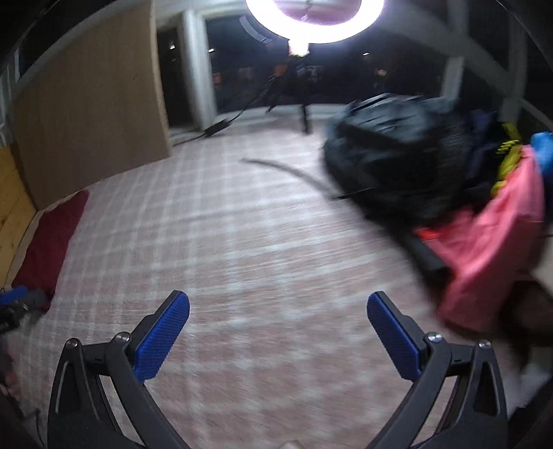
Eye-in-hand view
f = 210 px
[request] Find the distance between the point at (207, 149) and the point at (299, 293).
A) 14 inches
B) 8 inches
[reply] A)
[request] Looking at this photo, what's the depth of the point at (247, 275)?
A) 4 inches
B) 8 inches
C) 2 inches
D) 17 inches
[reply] B)
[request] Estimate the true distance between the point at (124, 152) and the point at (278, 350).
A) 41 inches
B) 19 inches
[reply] B)
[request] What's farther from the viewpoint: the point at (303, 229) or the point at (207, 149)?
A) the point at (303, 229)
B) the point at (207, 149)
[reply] B)
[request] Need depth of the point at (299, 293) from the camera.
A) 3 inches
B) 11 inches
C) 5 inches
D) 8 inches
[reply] D)
